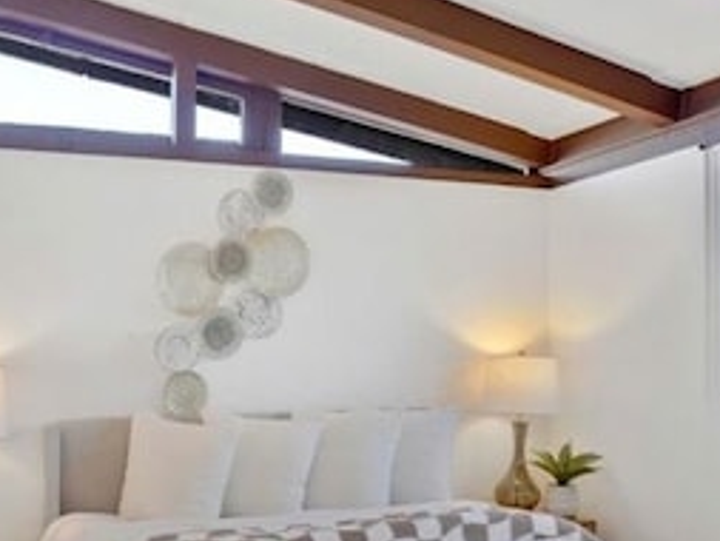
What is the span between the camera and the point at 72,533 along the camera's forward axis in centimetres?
275

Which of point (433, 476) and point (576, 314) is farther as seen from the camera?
point (576, 314)

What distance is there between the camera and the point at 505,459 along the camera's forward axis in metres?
4.25

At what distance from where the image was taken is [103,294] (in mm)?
3476

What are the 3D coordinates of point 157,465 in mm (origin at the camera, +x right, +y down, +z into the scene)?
(-764, 731, 3068)

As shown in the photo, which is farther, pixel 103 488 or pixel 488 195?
pixel 488 195

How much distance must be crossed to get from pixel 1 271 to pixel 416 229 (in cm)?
196

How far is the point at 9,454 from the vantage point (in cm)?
324

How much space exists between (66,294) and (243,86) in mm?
1282

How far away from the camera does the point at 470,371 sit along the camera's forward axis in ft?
13.6

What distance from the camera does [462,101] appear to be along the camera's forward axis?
4.24 metres

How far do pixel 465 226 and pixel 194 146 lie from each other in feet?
4.68

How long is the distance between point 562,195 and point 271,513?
2.32 meters

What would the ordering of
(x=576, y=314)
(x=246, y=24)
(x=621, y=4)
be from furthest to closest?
1. (x=576, y=314)
2. (x=246, y=24)
3. (x=621, y=4)

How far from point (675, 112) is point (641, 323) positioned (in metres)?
0.92

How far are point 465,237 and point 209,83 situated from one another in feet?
4.82

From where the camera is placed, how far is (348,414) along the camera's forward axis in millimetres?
3519

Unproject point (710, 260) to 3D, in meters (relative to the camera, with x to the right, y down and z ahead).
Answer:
(1.41, -0.03, 3.67)

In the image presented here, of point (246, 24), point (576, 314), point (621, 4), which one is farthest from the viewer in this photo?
point (576, 314)

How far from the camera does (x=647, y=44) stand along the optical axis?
11.1 feet

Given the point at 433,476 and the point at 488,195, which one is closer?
the point at 433,476

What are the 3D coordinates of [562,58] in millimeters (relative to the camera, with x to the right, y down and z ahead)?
(757, -811, 3420)

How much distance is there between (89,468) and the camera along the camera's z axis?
3203 mm
